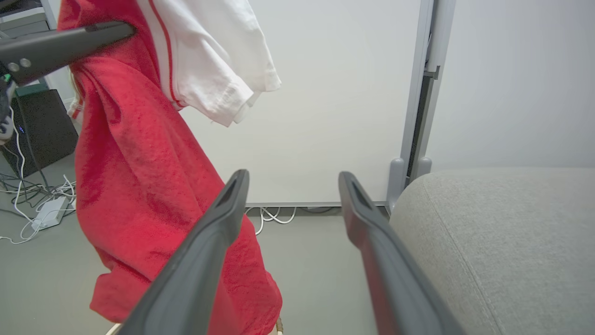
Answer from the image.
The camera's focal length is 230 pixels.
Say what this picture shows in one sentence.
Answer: A dark gripper at the upper left holds up red and white cloths, with another gripper's two fingers in the foreground, grey upholstered furniture on the right and cables on the floor.
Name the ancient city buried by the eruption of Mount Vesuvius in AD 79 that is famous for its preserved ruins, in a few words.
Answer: Pompeii
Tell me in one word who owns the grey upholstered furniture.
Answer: Unknown
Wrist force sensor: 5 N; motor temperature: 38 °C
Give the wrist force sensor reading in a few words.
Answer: 5 N
What's the distance to the power strip at (47, 211) from the camera position? Use centimetres.
Answer: 98.0 centimeters.
What's the camera's distance to pixel (39, 173)? Use centimetres.
Answer: I'd say 130.7 centimeters.
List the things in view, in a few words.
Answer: Red cloth, white cloth, gripper fingers, grey upholstered furniture, cables
Does pixel (110, 120) lie beyond 10 centimeters of the camera? Write 1 for yes and 0 for no.
Answer: 1
